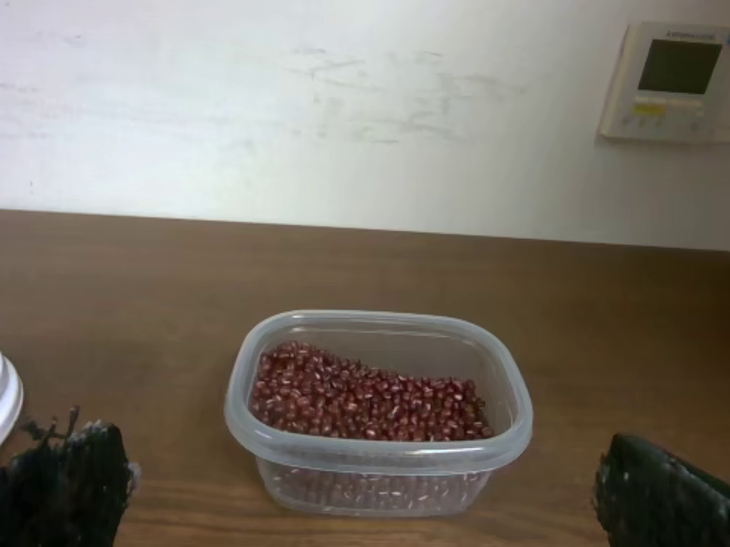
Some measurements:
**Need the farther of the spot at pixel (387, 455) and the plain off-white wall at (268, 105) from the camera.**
the plain off-white wall at (268, 105)

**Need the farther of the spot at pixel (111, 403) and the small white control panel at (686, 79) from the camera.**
the small white control panel at (686, 79)

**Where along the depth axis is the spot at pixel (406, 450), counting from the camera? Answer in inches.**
9.2 inches

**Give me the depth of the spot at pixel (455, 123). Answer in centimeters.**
58.2 centimeters

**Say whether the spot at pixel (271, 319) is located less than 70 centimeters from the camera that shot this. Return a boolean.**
true

